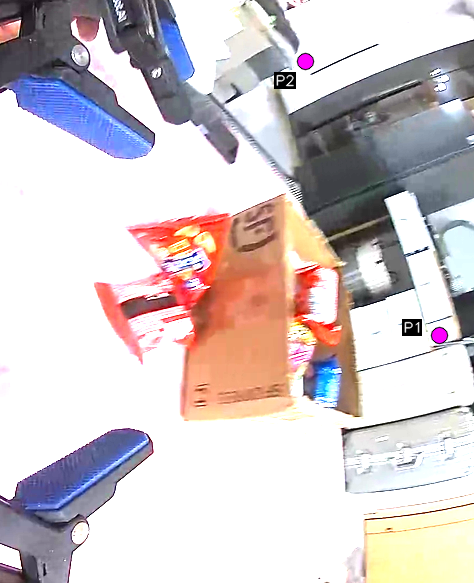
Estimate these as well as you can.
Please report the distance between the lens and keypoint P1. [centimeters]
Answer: 143.8 cm
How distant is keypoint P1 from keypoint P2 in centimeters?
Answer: 296.9 cm
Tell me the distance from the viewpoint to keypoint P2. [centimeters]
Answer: 277.9 cm
